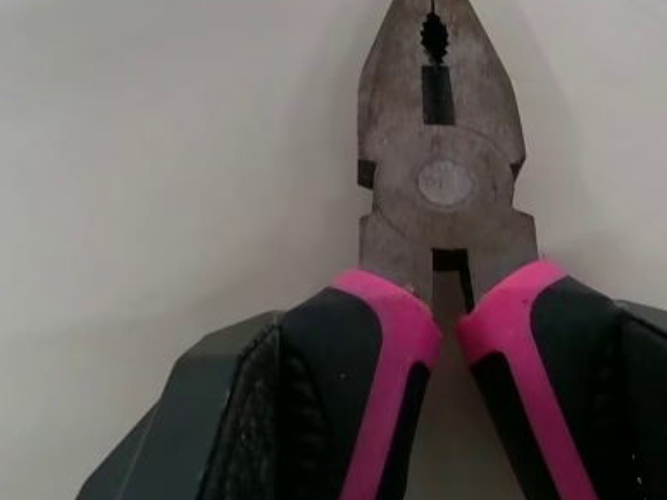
Relative to the camera, the spot at pixel (254, 285) sits at a depth of 4.6 inches.
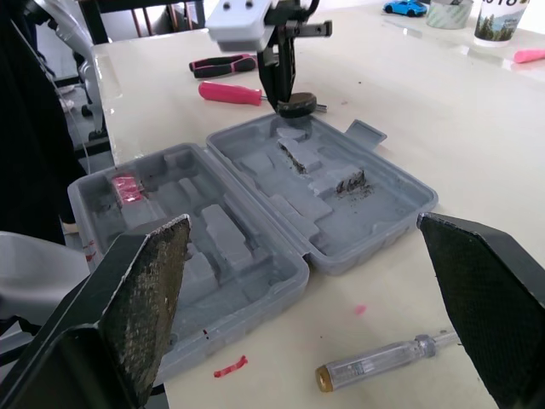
Relative to the camera, the tester screwdriver at (387, 360) sits at a depth of 7.5 inches.
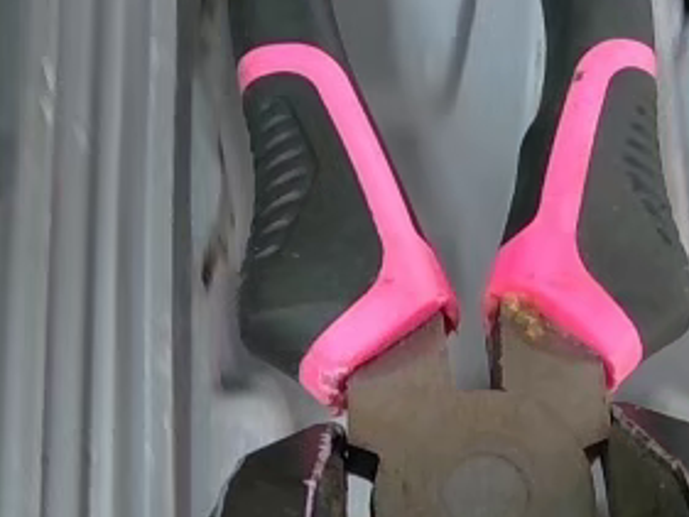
Relative to the camera, the spot at pixel (121, 116) sits at a depth of 5.3 inches.
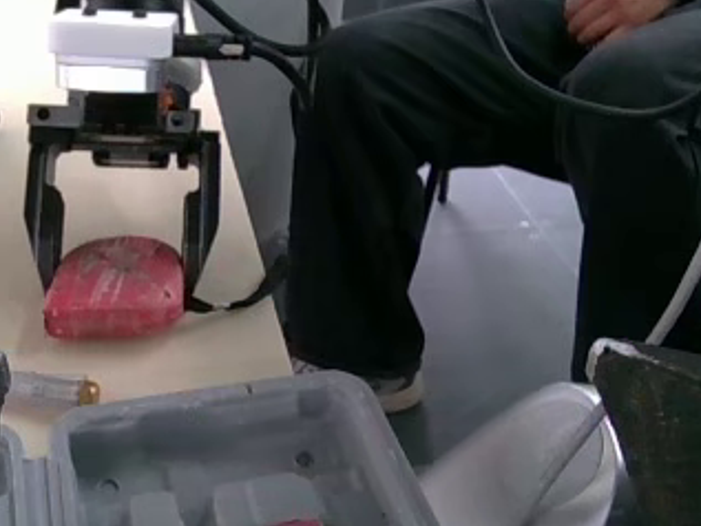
Relative to the camera, the spot at pixel (7, 151) sits at a depth of 19.0 inches.
